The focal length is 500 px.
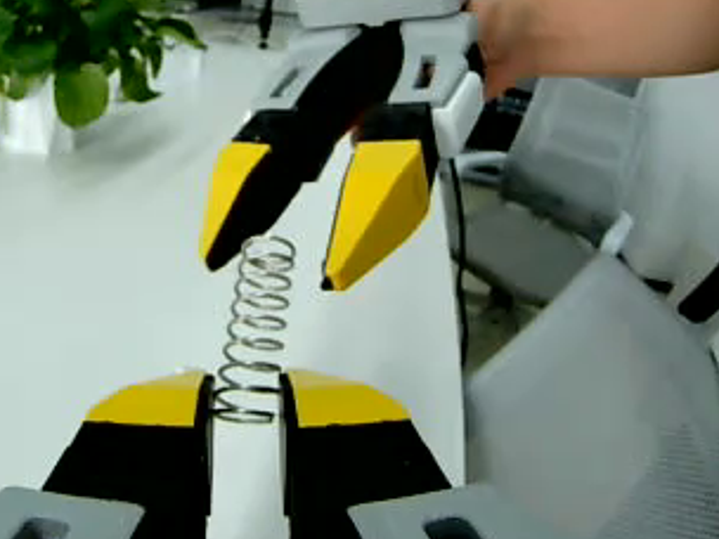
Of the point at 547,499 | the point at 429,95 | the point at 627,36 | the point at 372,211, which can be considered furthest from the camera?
the point at 547,499

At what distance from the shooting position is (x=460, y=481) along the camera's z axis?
0.334 m

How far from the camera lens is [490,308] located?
160.7cm

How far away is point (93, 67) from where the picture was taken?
0.507 meters

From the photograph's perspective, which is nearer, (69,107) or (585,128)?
(69,107)

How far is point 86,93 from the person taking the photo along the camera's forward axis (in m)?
0.515

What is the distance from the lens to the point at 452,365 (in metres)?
0.443

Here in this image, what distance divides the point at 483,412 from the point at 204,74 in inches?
43.39

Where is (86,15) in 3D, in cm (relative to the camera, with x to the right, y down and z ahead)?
(-30.4, -28.4, 45.2)

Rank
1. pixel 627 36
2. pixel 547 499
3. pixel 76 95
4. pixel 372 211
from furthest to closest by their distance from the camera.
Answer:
1. pixel 76 95
2. pixel 547 499
3. pixel 627 36
4. pixel 372 211

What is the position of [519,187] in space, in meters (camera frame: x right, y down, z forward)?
(0.563, -0.255, 1.675)

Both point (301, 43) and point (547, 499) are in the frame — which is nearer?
point (301, 43)

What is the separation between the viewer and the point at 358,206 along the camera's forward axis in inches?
5.63

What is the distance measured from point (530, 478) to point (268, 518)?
0.173 m

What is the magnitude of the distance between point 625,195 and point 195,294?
1.564 m

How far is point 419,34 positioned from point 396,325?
32.1 cm

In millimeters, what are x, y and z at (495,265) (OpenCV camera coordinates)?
(369, 2, 1330)

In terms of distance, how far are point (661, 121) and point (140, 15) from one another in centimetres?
191.4

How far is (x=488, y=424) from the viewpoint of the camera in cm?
37.8

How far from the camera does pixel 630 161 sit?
1.542m

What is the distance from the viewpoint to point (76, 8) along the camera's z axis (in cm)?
45.9

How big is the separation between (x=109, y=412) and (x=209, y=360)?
11.84 inches

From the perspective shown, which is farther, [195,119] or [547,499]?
[195,119]
